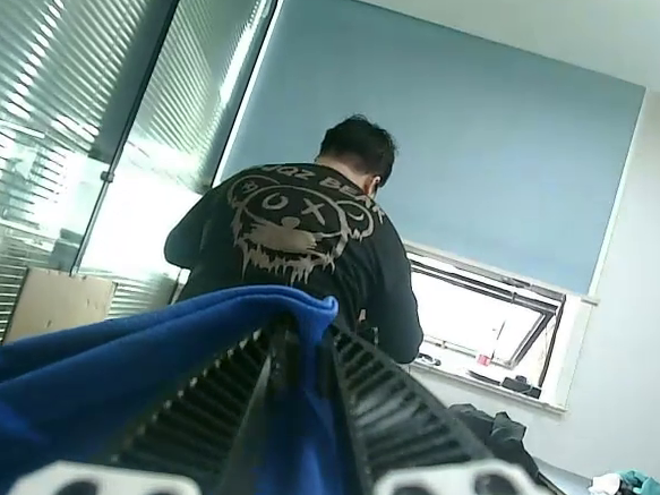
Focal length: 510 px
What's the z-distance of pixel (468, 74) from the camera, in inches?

Pixel (468, 74) sits about 96.8 inches away.

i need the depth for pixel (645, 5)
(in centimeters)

It's about 206.9 centimeters away.

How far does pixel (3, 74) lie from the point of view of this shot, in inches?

About 41.8 inches.

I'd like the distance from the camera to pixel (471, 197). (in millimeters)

Around 2391 millimeters.

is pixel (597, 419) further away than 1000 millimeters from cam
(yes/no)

Yes

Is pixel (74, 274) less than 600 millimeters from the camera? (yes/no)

No

